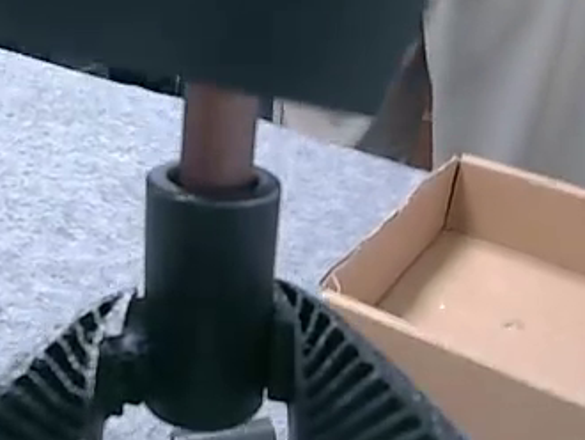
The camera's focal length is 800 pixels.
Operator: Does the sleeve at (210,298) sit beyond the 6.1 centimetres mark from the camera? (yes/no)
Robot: yes
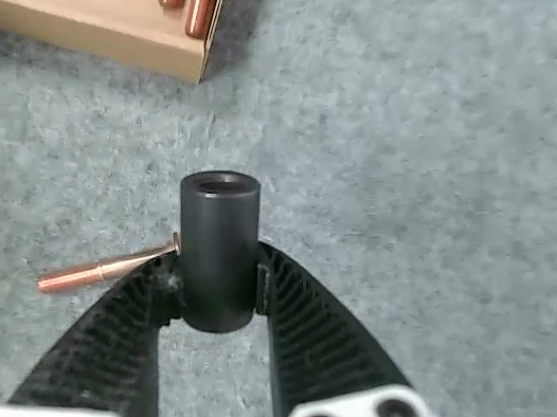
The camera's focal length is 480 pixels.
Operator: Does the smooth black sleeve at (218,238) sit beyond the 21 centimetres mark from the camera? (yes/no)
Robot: no
